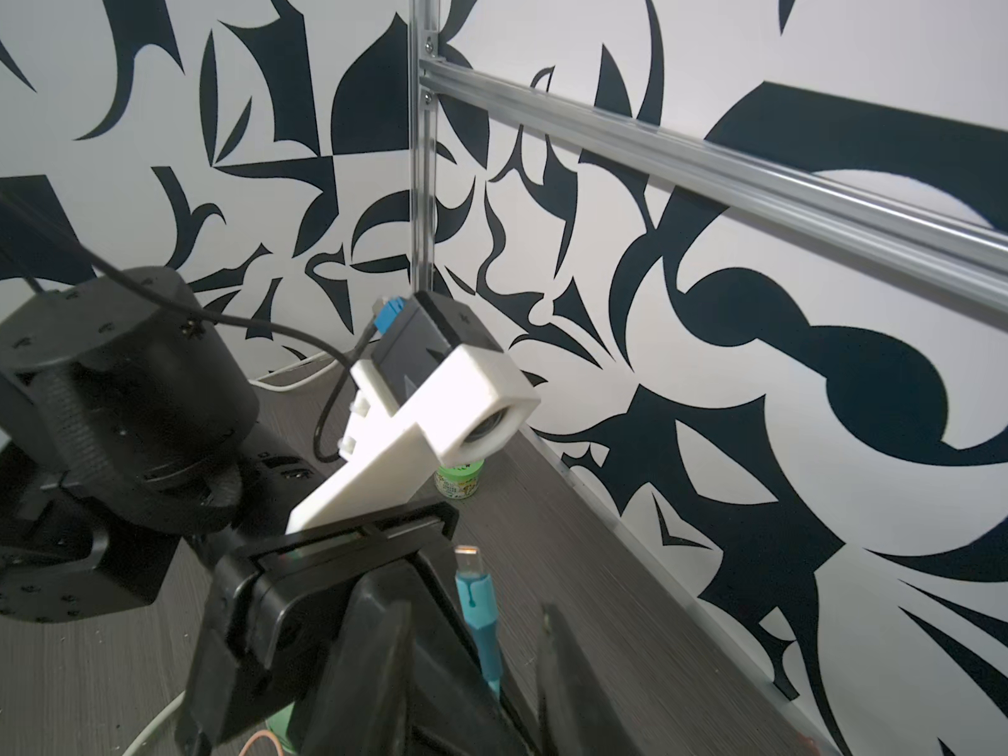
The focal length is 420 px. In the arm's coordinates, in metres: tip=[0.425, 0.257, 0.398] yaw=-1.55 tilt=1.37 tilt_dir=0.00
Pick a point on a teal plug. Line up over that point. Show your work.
Teal plug: pixel (474, 593)
Where the gripper would land: (479, 695)
Offset right in the image ≈ -0.005 m
Offset up in the image ≈ 0.014 m
Image right, in the arm's axes = (cos(yaw), sin(yaw)) = (cos(-1.55), sin(-1.55)) = (0.021, -1.000)
Image up, in the arm's axes = (-sin(yaw), cos(yaw)) = (1.000, 0.021)
Move = offset right × image right + offset up × image up = -0.005 × (0.021, -1.000) + 0.014 × (1.000, 0.021) = (0.014, 0.005) m
Goal = tip + move = (0.425, 0.257) + (0.014, 0.005) = (0.439, 0.262) m
Length of the move = √(0.014² + 0.005²) = 0.015 m
Lined up to begin with (within 0.02 m)? 0.015 < 0.02, so yes
